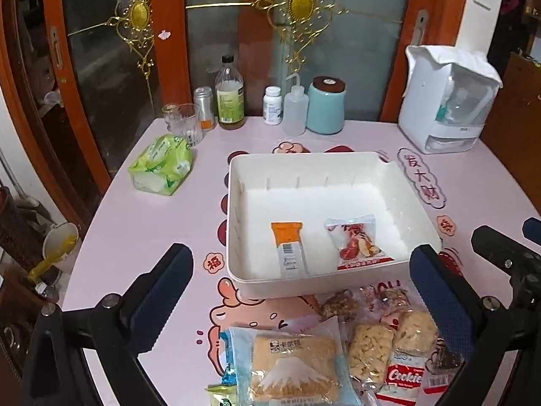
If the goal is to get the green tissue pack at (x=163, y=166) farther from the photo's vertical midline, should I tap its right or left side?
right
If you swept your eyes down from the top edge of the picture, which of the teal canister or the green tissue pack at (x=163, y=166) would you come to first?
the teal canister
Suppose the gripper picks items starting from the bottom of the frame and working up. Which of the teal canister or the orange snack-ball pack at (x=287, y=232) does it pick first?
the orange snack-ball pack
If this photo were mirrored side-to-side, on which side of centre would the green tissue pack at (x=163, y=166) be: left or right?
right
